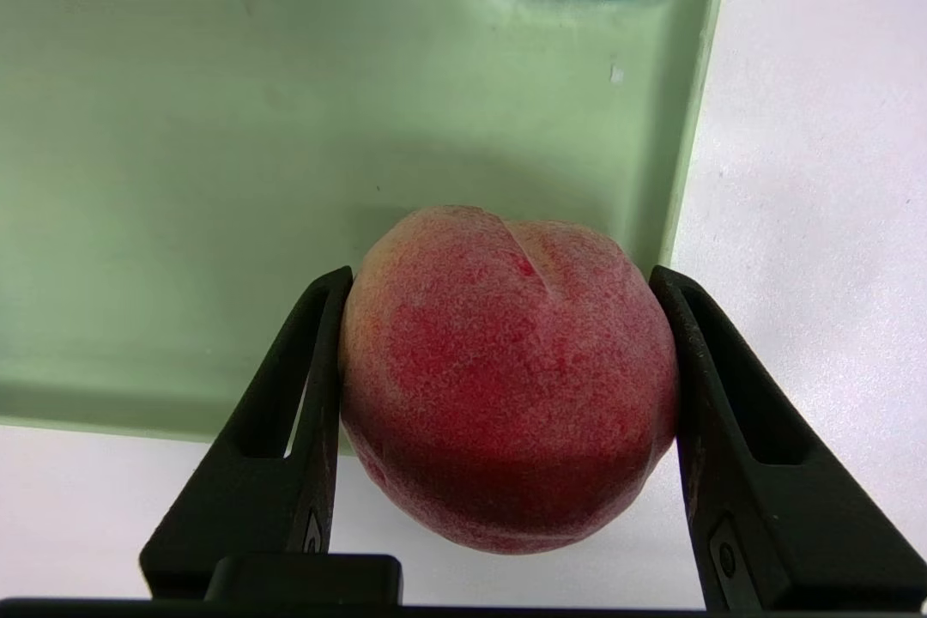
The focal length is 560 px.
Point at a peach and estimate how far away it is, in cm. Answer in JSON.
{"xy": [508, 344], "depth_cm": 9.5}
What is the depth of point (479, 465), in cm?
9.3
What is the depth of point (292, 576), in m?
0.07
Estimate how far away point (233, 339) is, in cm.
15.6
